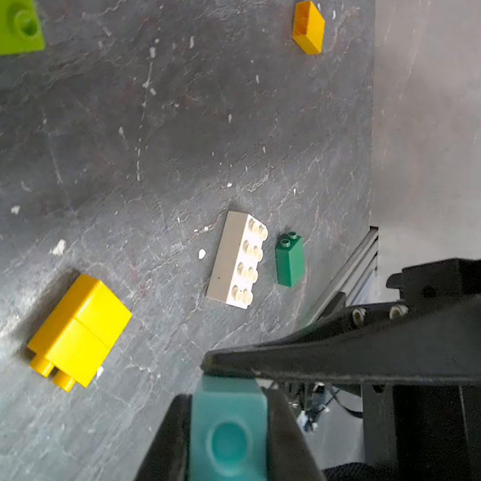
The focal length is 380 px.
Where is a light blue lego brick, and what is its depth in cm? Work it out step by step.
Pixel: (229, 407)
Edges: (189, 466), (266, 466)
Apparent size = 266 − 189 = 77 px
Physical size ≈ 1.4 cm
Distance = focal length × physical size / apparent size = 380 × 1.4 / 77 = 6.9 cm
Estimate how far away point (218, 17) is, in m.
0.26
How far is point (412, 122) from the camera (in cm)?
64.8
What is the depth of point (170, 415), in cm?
8.2
